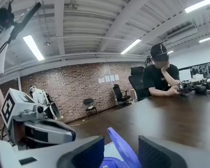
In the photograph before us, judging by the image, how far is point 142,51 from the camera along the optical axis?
4.591 meters

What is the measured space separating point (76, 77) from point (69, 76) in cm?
30.6

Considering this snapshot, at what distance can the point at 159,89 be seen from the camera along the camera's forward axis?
794mm

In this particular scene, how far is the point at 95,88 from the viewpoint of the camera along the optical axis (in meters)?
3.841

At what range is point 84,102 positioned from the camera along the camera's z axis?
3.466m

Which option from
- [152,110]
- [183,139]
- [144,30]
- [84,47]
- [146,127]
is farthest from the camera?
[84,47]

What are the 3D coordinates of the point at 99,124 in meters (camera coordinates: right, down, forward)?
(-0.038, 0.231, 0.431)

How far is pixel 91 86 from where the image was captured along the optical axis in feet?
12.423

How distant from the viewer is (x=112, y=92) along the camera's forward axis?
4125 mm

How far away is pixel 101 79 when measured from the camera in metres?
4.007

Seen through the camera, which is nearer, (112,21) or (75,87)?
(112,21)

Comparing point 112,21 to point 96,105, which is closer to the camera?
point 112,21

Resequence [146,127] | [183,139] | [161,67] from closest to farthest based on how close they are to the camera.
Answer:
[183,139], [146,127], [161,67]

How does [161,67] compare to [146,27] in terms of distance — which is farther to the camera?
[146,27]

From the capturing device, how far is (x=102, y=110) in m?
3.762

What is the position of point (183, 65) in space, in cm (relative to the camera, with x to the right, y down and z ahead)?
(475.4, -133.3, 362.9)

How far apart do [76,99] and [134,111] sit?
3.314 m

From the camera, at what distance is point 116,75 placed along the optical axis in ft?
14.377

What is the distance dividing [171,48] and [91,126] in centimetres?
631.3

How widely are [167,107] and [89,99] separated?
11.163 ft

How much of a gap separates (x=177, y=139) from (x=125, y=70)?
15.496 ft

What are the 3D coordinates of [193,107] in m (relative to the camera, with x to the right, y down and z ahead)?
(0.419, 0.097, 0.238)

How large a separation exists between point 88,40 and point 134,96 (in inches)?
146.93
